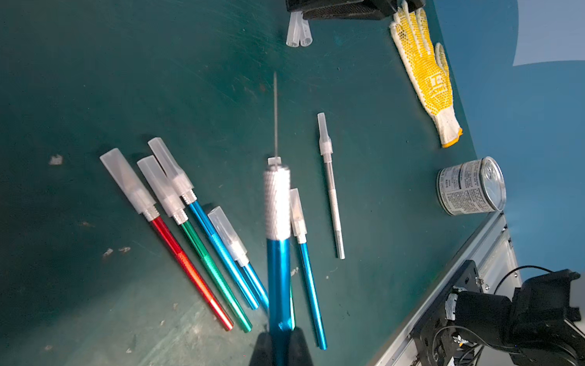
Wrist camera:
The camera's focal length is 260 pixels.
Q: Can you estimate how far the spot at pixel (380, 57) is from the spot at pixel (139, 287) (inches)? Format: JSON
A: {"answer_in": 14.4}
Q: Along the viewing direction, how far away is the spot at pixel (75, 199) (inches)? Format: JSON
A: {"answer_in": 5.8}
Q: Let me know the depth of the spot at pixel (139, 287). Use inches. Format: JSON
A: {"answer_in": 6.3}
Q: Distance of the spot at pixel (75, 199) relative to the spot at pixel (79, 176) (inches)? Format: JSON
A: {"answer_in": 0.5}
